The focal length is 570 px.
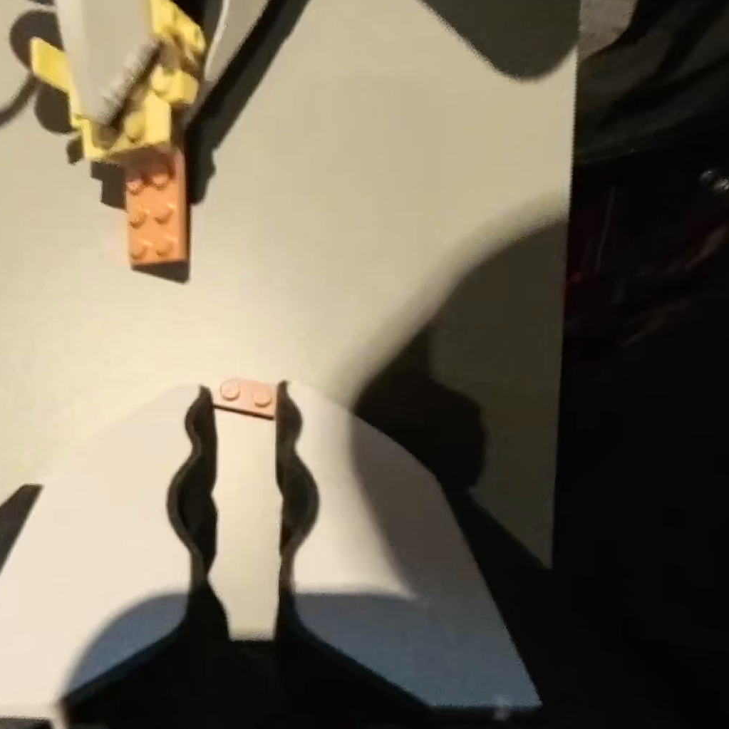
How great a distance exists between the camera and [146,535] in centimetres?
7.6

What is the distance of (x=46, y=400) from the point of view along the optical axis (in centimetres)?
13.0

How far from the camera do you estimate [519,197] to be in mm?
186

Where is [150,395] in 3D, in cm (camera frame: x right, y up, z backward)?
(-5.6, -0.8, -13.8)

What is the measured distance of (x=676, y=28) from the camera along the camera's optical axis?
24.1cm

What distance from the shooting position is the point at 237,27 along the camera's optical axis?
5.92 inches

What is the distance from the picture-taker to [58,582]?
0.217 ft

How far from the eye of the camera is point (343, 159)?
0.174 m

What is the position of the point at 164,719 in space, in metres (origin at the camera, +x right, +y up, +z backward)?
(-0.046, -0.081, -0.115)

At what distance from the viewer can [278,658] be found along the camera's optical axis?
12.5 centimetres

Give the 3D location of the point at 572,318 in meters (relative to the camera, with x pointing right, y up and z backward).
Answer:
(0.064, 0.012, -0.212)

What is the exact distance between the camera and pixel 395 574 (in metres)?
0.077
